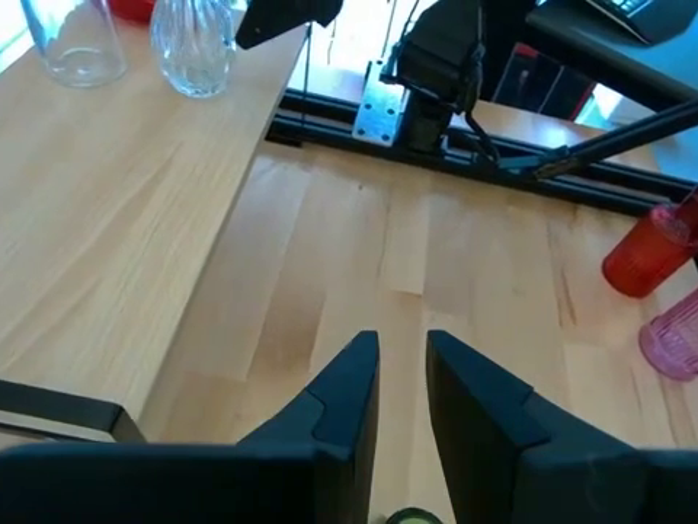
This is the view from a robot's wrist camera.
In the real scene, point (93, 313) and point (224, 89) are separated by 8 inches, point to point.
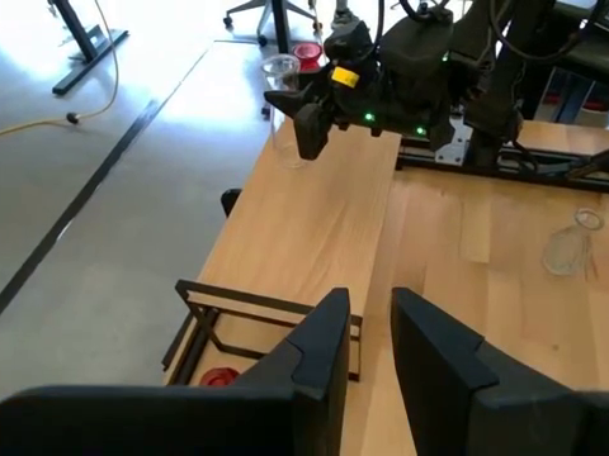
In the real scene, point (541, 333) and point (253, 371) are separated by 24 inches, point to point.
